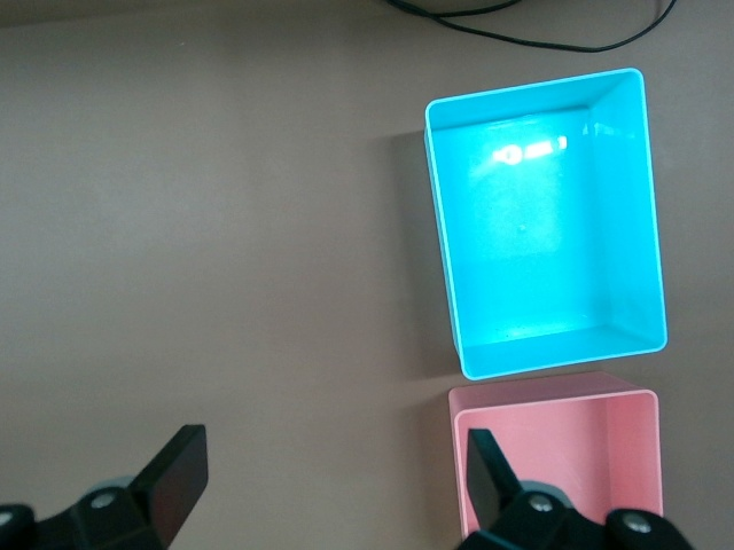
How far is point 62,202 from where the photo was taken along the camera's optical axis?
0.590 meters

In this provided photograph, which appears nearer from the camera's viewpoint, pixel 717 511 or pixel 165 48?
pixel 165 48

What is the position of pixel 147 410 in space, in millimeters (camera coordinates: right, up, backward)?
(-313, -189, -620)

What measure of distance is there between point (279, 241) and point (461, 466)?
0.380 meters

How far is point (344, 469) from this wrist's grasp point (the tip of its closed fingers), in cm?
51.1

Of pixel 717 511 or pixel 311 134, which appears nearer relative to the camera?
pixel 311 134

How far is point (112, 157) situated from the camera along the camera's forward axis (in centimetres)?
58.3

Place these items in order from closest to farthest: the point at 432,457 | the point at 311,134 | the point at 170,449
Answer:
the point at 170,449
the point at 311,134
the point at 432,457

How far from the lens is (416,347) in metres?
0.608

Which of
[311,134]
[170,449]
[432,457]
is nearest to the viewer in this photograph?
[170,449]

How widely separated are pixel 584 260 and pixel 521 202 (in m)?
0.117

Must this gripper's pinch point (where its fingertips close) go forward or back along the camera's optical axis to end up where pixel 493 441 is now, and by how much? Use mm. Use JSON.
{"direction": "back", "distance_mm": 30}

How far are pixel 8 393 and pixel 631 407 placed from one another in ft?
2.761

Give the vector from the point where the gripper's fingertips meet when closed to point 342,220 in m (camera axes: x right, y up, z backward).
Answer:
(-0.026, 0.134, -0.427)

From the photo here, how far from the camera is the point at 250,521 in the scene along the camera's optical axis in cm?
63.7

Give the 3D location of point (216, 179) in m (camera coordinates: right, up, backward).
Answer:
(-0.203, 0.129, -0.586)

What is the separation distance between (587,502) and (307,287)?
50.3 centimetres

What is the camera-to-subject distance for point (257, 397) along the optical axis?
0.617 meters

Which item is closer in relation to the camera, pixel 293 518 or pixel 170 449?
pixel 170 449

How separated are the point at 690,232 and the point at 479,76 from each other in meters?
0.350

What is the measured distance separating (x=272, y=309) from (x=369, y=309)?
0.132 m

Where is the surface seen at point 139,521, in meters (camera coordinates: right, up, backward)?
(-0.053, -0.057, -0.102)

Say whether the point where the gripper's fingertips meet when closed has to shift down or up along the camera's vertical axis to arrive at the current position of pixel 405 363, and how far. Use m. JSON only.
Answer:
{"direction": "down", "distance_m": 0.060}

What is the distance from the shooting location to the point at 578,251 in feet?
1.945

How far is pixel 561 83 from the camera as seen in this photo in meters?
0.483

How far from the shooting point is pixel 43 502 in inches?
24.98

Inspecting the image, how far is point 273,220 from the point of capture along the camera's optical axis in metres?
0.591
